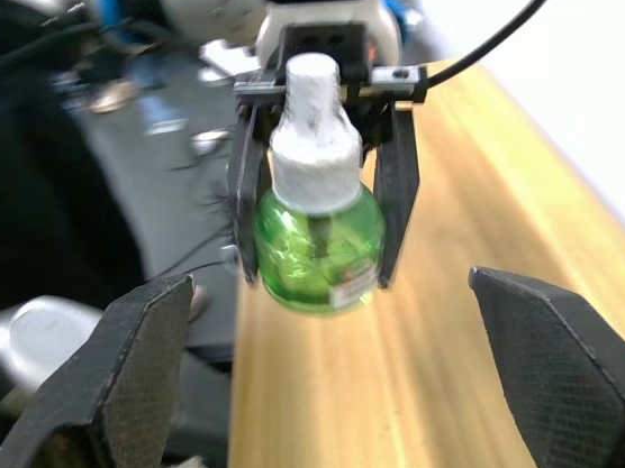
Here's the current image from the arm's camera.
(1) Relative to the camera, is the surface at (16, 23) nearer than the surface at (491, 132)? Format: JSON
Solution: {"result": true}
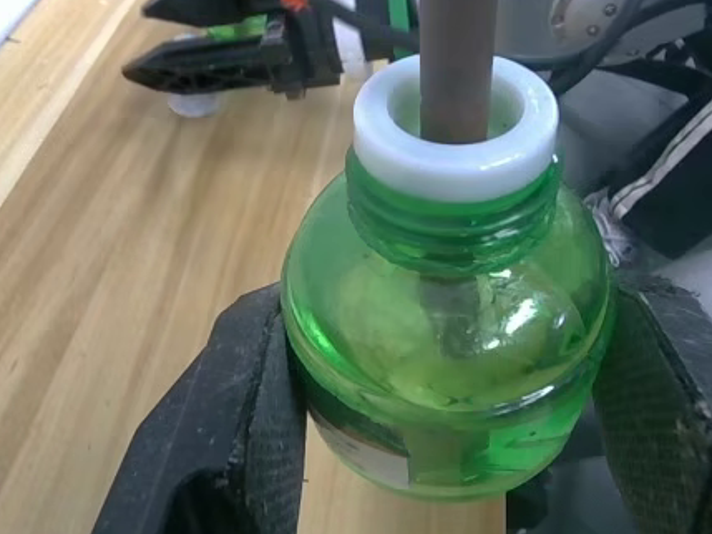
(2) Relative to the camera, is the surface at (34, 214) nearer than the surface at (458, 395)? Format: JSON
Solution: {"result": false}
